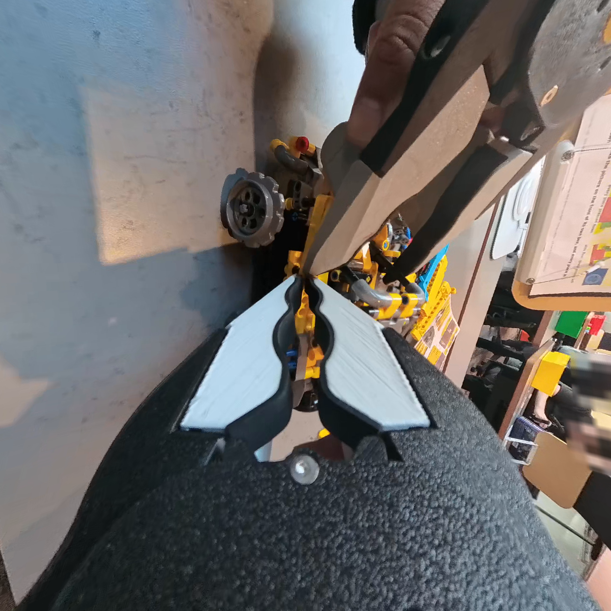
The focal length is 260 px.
If I drew a straight line from the point at [22, 164] to the point at [53, 551], how long would it be (millimetres)?
=> 207 millimetres.
If I drew a straight line from the point at [95, 63] to the point at [352, 364], how long would it be (millimetres)?
=> 157 millimetres.
If I drew a straight line from the point at [555, 95] to the point at [328, 46], how long would it be (millimetres)?
=> 138 millimetres.
